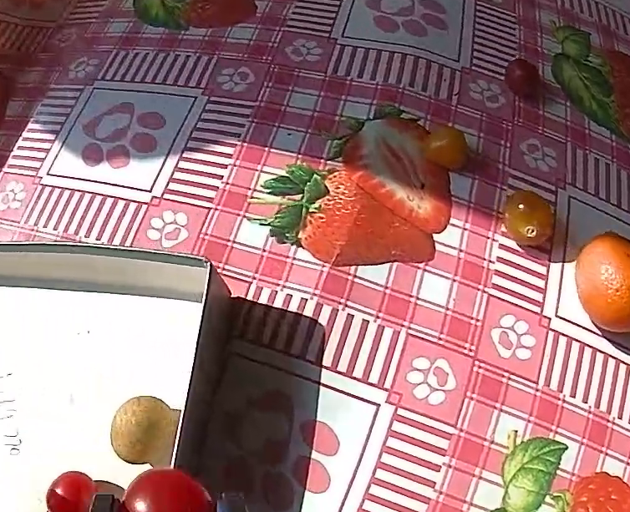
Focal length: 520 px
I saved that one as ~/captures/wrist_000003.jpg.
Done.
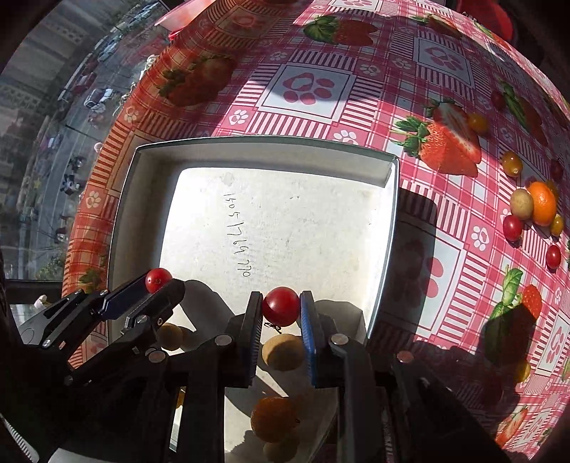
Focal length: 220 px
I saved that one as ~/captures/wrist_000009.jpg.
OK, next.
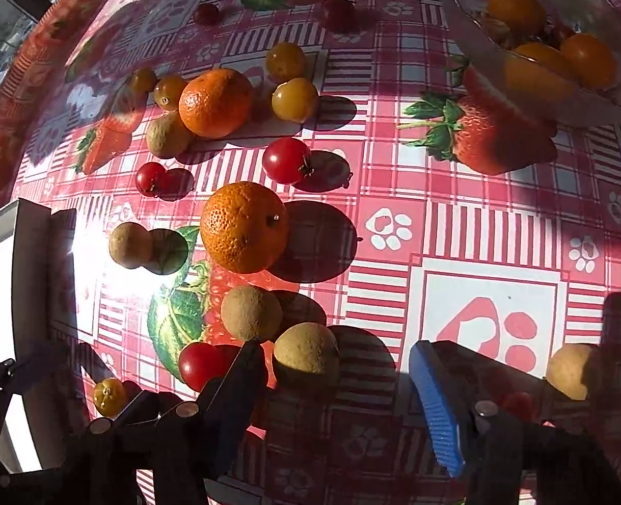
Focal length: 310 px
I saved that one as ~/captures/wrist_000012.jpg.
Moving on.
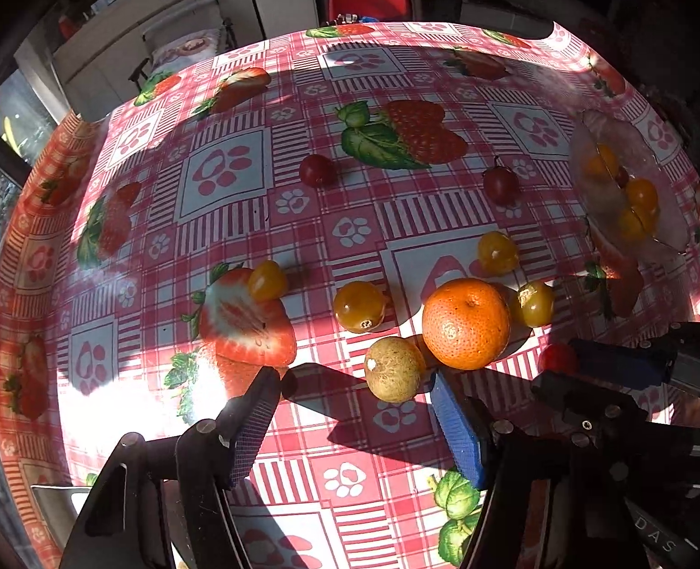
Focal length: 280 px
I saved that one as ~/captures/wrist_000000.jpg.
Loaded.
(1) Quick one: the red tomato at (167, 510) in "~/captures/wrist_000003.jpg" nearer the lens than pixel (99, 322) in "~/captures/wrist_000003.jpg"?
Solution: yes
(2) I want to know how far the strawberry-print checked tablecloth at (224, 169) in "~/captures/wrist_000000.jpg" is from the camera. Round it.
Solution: about 0.17 m
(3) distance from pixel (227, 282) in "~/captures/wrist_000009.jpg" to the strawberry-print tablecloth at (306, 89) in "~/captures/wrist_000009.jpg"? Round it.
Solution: about 0.18 m
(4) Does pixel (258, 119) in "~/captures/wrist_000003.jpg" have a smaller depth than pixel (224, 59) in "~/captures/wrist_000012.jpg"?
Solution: no
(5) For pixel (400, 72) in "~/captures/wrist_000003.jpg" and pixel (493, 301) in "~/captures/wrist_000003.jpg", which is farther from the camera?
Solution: pixel (400, 72) in "~/captures/wrist_000003.jpg"
